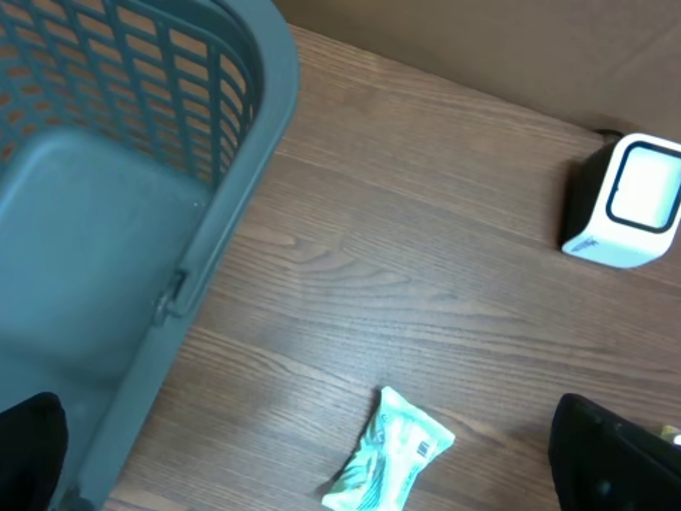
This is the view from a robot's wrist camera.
Estimate how far from the lens point (92, 158) is. Report lengths in inches.

18.4 in.

Estimate how far from the lens point (331, 234) is. Report lengths in inches.

19.9 in.

Estimate how far from the lens point (180, 444) is. Report lengths in inches.

17.1 in.

Estimate how far from the lens point (92, 376) is. Report lengths in inches.

16.7 in.

